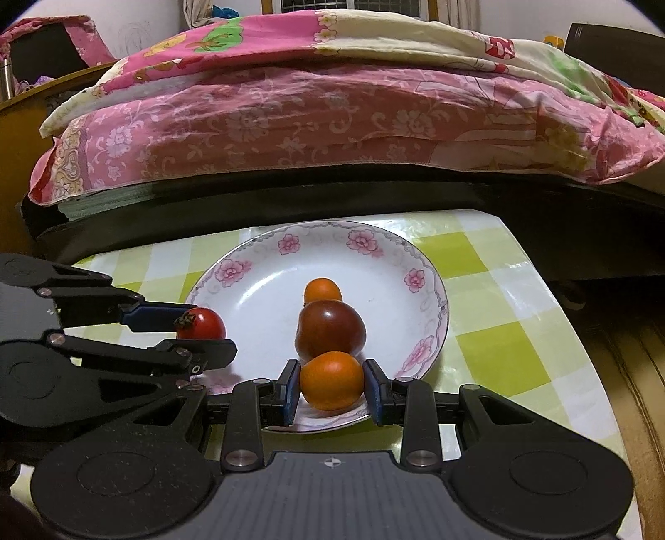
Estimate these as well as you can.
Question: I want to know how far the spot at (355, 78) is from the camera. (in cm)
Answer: 24.8cm.

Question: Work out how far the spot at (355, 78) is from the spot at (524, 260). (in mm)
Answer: 237mm.

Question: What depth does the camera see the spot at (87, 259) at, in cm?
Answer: 32.0cm.

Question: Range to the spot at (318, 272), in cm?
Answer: 25.4cm.

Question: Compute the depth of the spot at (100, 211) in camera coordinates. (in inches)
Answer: 12.5in.

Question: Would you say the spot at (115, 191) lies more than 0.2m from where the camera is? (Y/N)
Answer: Y.

